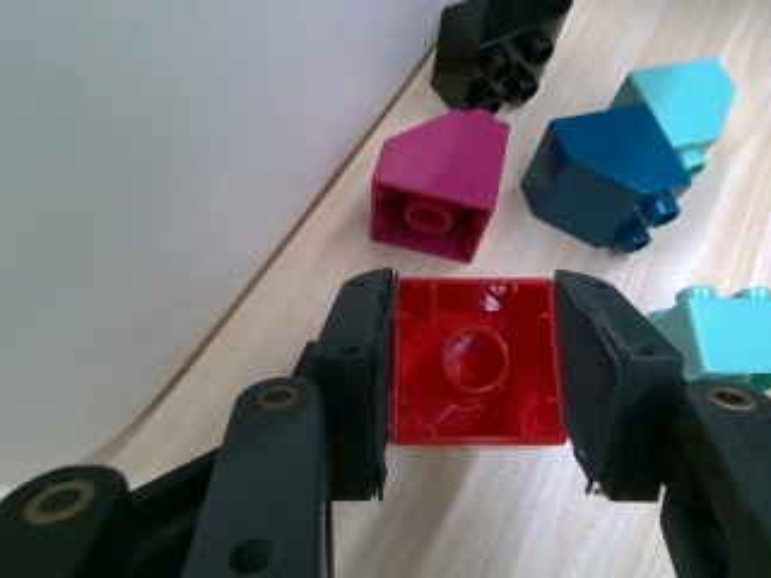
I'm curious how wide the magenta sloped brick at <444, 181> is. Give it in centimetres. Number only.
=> 3
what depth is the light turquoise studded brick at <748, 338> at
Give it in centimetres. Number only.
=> 12
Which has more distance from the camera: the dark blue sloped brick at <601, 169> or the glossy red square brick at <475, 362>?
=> dark blue sloped brick
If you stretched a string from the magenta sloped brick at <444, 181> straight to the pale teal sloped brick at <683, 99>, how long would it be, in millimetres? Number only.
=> 80
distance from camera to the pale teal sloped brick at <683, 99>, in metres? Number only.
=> 0.15
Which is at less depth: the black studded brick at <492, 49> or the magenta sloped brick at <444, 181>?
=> magenta sloped brick
